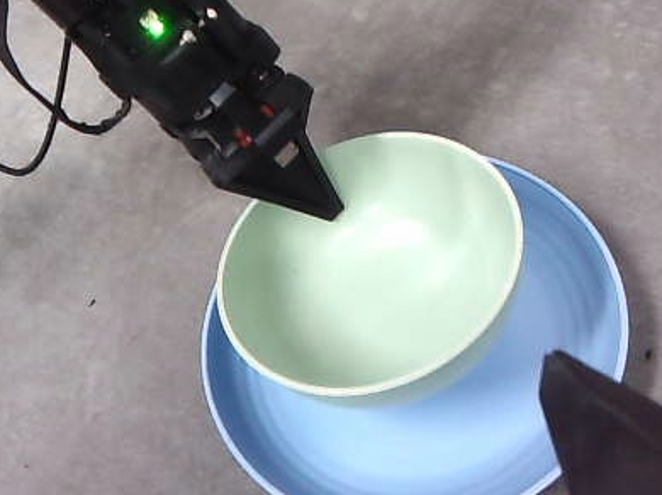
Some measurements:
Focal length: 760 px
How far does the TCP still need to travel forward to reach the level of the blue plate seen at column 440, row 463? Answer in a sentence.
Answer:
I'd say 6.5 in.
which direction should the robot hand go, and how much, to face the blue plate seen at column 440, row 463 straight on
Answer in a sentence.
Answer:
I'd say 3.1 in to the right and 6.3 in down.
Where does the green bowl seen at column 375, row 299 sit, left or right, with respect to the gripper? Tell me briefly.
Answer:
Right, no doubt.
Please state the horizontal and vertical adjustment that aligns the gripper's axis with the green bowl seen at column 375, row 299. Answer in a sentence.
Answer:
Aligning the claw with the green bowl seen at column 375, row 299 in the gripper's frame takes 2.2 in to the right and 4.2 in down.
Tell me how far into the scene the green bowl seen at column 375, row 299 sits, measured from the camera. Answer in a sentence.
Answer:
I'd estimate 14.4 in.
